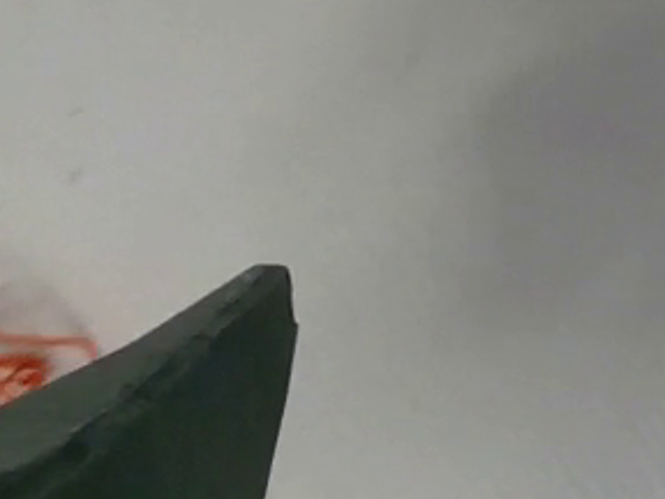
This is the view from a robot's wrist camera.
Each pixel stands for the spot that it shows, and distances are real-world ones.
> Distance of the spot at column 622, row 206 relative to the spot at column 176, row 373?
13.1cm
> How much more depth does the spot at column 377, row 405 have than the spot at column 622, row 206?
4.1cm
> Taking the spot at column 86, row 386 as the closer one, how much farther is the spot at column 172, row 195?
15.6cm
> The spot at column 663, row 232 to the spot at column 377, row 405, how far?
8.5cm
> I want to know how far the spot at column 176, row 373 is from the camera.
10.6cm
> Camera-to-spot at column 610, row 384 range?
22.2cm
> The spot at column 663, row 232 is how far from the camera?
20.6cm
